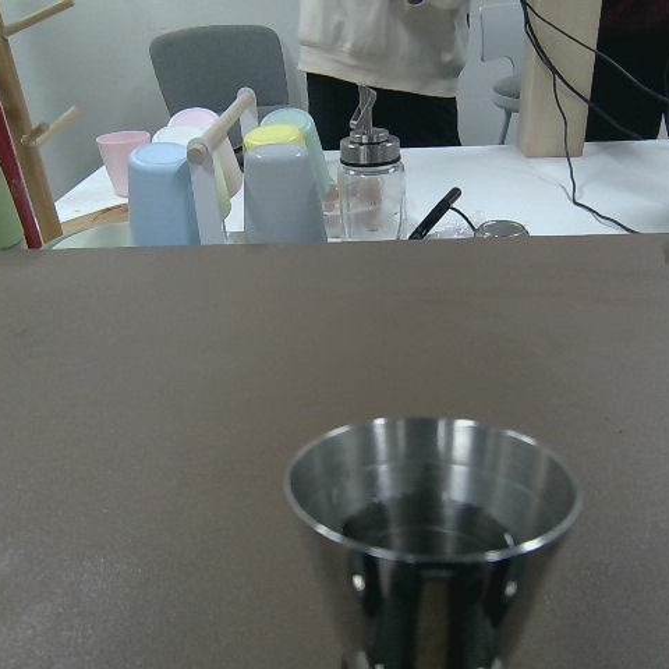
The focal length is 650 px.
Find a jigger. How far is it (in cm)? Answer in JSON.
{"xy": [438, 519], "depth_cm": 22.5}
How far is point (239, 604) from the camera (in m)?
0.229
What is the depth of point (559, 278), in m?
0.444
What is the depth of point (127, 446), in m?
0.306
